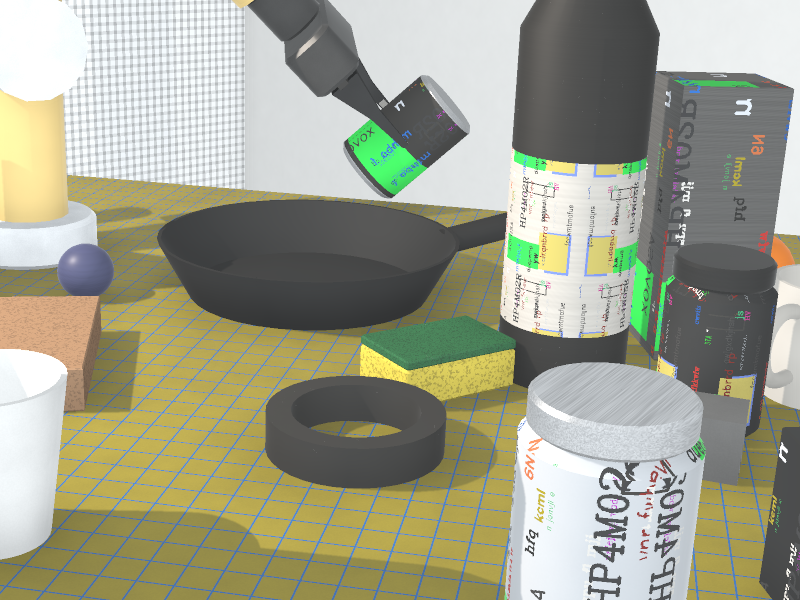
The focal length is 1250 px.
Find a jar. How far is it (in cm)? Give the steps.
Pixel: (720, 322)
Edge pixels: (707, 392), (728, 244)
Apparent size = sqrt((728 - 707)^2 + (392 - 244)^2) = 149 px
Actual size: about 9.4 cm
Distance = focal length * actual size / apparent size = 1250 * 9.4 / 149 = 78.9 cm
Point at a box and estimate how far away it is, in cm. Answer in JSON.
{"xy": [706, 176], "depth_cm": 85.0}
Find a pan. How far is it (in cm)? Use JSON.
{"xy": [315, 255], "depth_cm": 109.0}
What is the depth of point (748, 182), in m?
0.855
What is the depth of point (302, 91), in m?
4.524
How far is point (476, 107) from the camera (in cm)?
389.6
